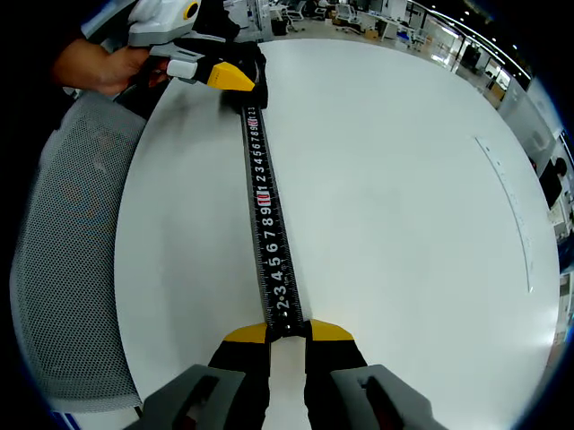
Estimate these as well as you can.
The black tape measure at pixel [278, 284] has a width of 21 mm.
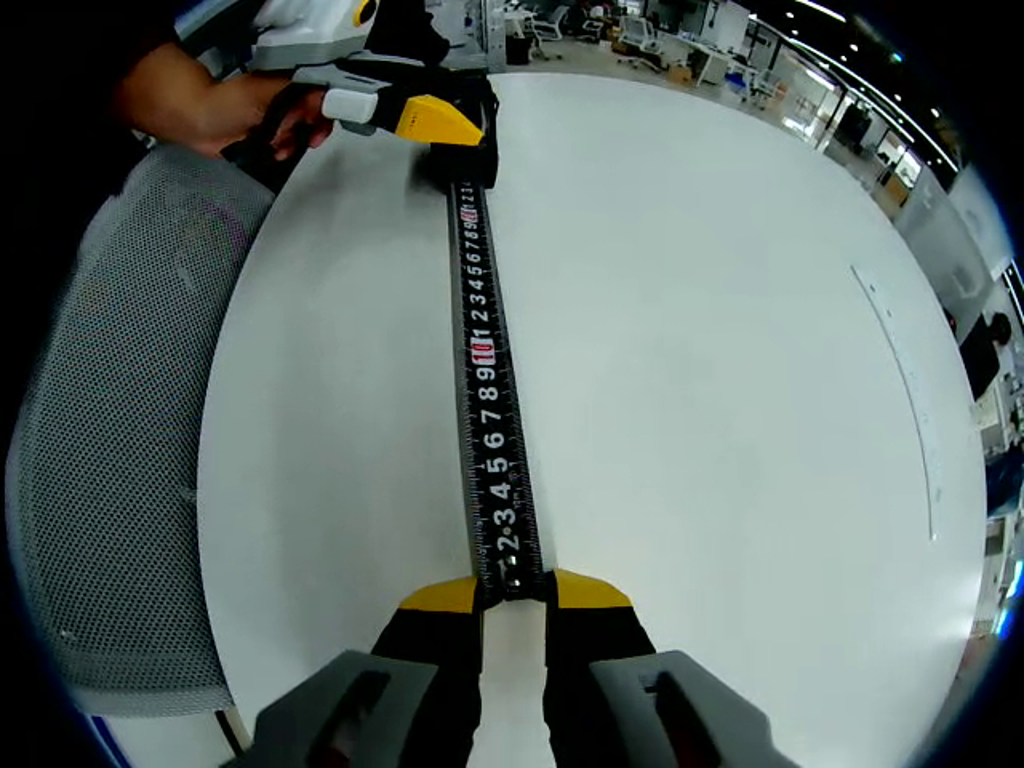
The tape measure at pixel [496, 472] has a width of 23 mm.
